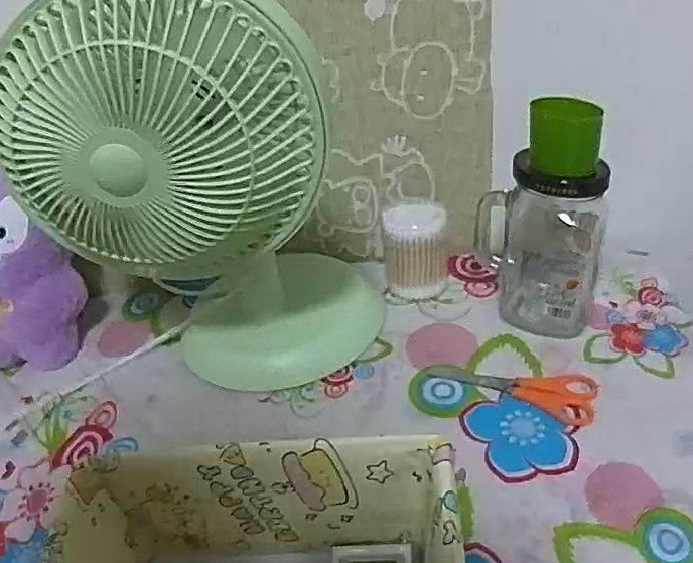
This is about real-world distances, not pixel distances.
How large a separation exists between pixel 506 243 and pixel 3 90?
36.3cm

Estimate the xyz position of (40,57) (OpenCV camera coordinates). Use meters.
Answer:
(-0.163, -0.133, 0.297)

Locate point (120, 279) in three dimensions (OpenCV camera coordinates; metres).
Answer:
(-0.232, -0.012, 0.617)

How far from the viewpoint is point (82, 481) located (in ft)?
0.948

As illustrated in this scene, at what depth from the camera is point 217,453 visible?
0.291 m

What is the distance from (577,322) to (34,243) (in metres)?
0.456

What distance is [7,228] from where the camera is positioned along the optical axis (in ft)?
1.608

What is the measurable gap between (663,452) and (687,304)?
33.2 centimetres

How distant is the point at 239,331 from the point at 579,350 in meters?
0.272

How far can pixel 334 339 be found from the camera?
484 mm

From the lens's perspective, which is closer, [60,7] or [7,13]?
[60,7]

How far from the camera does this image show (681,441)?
378mm

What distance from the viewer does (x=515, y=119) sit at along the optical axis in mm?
535

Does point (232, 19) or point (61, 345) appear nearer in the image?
point (232, 19)

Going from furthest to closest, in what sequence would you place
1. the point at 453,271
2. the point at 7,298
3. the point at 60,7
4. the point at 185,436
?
the point at 453,271 > the point at 7,298 > the point at 185,436 > the point at 60,7

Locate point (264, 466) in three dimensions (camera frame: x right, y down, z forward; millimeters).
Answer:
(-41, 90, 293)

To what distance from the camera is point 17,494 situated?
411mm

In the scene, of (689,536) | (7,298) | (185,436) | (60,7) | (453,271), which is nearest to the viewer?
(60,7)

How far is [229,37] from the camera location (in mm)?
292

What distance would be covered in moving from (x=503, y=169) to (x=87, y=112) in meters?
0.378

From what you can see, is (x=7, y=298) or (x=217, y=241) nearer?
(x=217, y=241)

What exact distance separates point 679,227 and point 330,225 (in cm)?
35.7

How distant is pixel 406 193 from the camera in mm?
579
